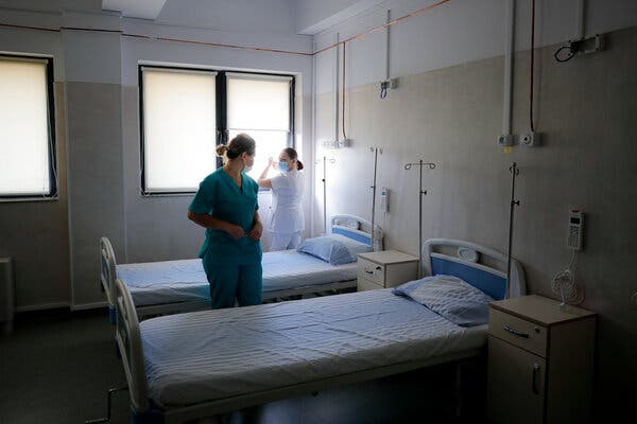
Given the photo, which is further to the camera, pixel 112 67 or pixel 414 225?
pixel 112 67

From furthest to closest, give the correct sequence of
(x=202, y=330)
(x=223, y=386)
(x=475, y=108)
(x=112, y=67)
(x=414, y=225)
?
(x=112, y=67)
(x=414, y=225)
(x=475, y=108)
(x=202, y=330)
(x=223, y=386)

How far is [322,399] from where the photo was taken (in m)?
3.21

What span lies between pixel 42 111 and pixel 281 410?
3706 millimetres

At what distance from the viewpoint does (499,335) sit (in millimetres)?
2678

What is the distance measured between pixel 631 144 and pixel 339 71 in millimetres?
3187

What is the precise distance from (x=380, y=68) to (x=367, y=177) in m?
0.96

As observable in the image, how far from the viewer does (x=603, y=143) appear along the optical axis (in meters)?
2.57

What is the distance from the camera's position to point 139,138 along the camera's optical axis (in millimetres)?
5125

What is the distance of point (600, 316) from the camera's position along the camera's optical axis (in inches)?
103

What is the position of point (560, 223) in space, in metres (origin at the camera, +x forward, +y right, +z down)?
(2.80, 1.33, 0.06)

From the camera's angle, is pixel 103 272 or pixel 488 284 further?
pixel 103 272

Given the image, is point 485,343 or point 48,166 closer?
point 485,343

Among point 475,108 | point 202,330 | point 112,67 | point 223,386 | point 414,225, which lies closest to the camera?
point 223,386

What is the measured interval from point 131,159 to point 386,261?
2806 millimetres

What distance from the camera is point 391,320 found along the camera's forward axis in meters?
2.98

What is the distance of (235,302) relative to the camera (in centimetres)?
342

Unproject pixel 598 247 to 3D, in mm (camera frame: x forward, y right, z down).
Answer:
(2605, 1429, 182)

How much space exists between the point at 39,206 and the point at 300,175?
2.51m

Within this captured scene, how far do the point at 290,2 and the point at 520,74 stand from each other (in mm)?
3339

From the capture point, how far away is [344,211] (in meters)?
5.10

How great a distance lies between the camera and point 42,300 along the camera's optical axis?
4.96 meters

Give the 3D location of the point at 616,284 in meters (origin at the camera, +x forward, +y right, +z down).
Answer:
(2.53, 1.48, 0.36)
